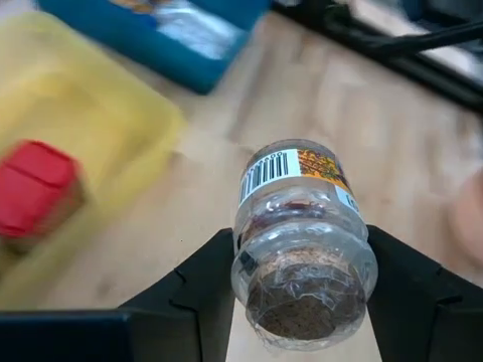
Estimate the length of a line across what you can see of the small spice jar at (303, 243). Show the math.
Actual span: about 3.7 cm
Endpoints: (231, 272), (362, 220)
Span in pixels = sqrt((362 - 231)^2 + (272 - 220)^2) = 141 px
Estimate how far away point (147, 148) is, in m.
0.351
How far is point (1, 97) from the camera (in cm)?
32.4
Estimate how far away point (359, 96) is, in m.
0.510
